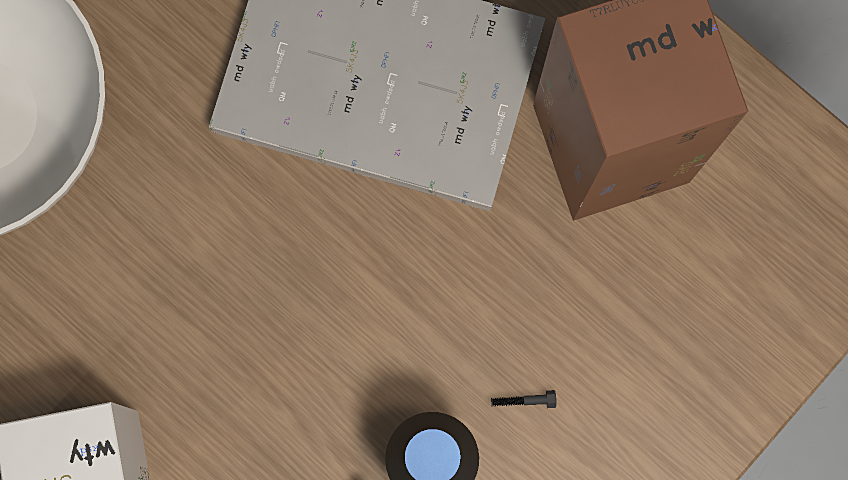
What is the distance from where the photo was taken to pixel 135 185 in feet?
3.574

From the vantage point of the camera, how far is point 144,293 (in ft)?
3.541

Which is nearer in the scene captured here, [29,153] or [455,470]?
[455,470]

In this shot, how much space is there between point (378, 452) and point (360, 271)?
11.2cm

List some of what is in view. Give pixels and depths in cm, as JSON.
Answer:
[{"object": "box", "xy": [634, 99], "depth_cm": 89.0}, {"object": "book", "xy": [383, 88], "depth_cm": 108.1}]

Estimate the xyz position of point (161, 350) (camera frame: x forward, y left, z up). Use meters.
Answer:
(1.074, 0.161, -0.068)

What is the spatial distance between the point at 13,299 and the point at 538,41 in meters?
0.362

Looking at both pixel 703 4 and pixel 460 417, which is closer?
pixel 703 4

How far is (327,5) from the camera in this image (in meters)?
1.089

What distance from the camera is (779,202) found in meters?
1.088

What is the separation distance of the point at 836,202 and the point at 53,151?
0.487 m

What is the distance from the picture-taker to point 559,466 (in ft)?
3.488

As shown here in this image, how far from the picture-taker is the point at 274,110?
1079mm

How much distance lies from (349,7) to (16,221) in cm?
24.2

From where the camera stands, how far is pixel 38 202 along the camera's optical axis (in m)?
1.057

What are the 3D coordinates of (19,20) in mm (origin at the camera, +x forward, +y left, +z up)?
(1087, 251, 136)

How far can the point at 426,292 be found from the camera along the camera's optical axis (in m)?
1.079
